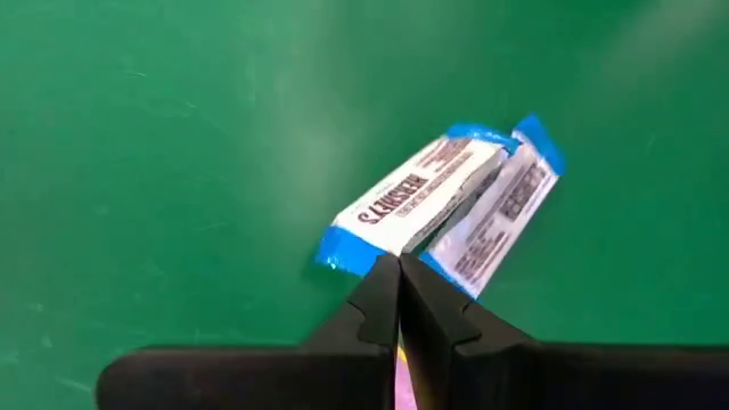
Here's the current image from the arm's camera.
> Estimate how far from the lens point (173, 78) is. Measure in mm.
142 millimeters.
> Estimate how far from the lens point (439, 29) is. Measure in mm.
173 millimeters.
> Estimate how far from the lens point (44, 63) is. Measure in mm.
131 millimeters.
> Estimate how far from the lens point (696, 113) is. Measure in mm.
208 millimeters.
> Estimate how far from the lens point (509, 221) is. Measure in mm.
159 millimeters.
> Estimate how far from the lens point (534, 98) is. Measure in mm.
181 millimeters.
